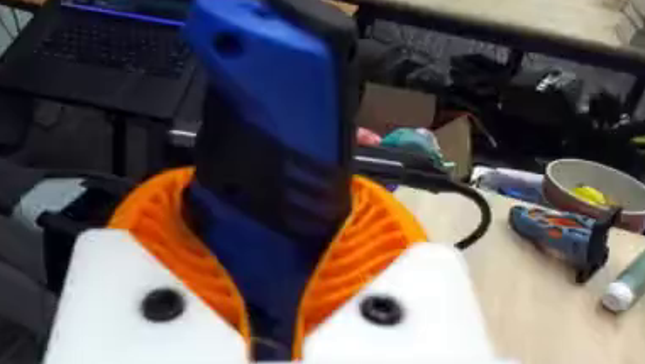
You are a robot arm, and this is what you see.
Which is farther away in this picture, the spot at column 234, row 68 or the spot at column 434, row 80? the spot at column 434, row 80
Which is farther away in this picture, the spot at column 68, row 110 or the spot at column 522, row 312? the spot at column 68, row 110
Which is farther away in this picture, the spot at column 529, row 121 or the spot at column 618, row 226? the spot at column 529, row 121
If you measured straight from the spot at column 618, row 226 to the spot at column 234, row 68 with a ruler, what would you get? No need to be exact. 3 ft
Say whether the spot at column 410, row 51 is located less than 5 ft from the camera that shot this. no
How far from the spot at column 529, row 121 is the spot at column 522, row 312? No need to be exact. 6 ft
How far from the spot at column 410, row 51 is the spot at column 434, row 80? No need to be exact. 2 ft
